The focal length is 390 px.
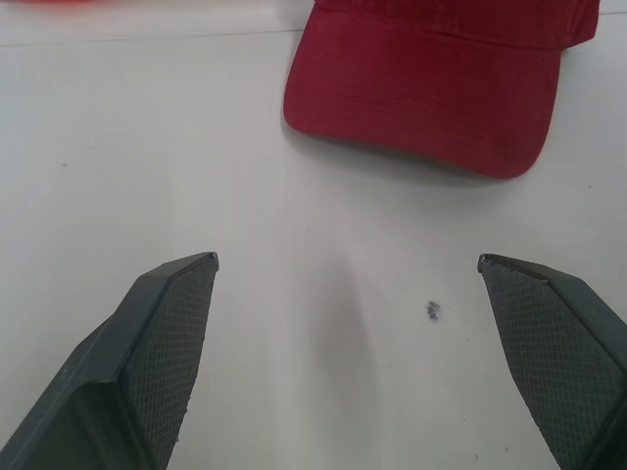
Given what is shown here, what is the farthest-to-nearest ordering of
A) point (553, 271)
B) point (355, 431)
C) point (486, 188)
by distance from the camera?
point (486, 188) > point (355, 431) > point (553, 271)

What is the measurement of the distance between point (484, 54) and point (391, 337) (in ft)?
0.591

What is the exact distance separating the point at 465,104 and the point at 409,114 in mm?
36

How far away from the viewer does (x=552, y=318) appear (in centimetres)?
7.2

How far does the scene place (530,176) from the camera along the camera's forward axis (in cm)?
21.4

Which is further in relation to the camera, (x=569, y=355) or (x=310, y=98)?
(x=310, y=98)

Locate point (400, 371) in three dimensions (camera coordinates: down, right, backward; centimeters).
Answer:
(5.2, 3.3, -14.9)

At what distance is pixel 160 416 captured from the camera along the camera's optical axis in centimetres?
6.6

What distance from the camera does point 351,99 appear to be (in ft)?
0.715

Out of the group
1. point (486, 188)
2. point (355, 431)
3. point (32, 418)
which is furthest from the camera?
point (486, 188)

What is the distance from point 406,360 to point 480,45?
0.633 feet

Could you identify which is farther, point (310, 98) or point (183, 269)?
point (310, 98)

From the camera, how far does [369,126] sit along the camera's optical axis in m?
0.210

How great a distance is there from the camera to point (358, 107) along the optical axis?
8.46 inches

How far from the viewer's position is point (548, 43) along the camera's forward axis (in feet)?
0.785

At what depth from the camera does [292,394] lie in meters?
0.143

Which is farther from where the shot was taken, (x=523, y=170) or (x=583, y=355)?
(x=523, y=170)

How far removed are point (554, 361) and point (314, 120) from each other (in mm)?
180

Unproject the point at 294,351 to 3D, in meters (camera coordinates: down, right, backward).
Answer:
(0.045, -0.008, -0.153)

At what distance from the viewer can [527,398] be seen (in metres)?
0.079

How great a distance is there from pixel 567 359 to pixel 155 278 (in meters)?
0.078

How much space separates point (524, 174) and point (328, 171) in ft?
0.361

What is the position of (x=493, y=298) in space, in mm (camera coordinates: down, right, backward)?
(15, 45, -96)
